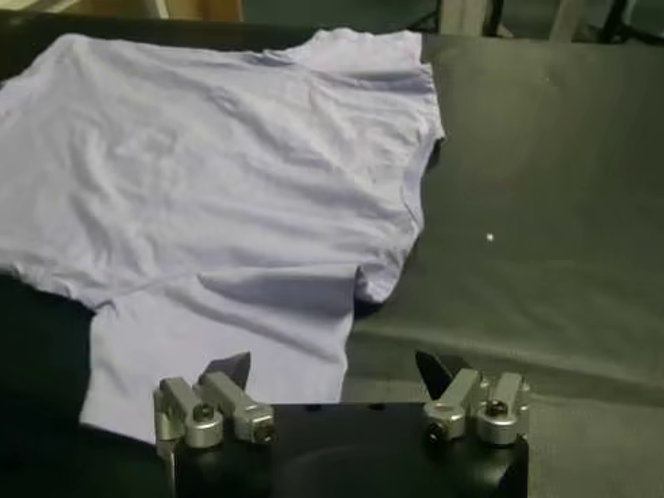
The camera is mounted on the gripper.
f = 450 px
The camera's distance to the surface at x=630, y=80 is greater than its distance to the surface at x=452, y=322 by twenty-two centimetres.
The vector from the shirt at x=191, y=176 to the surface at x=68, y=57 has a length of thirty-four centimetres.
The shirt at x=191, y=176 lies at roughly forty centimetres from the camera.
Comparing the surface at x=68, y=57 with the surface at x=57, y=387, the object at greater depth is the surface at x=68, y=57.
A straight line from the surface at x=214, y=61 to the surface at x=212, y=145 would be eighteen centimetres long.
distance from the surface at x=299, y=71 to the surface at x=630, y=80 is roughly thirty-eight centimetres
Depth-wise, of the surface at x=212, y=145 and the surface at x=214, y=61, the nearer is the surface at x=212, y=145.
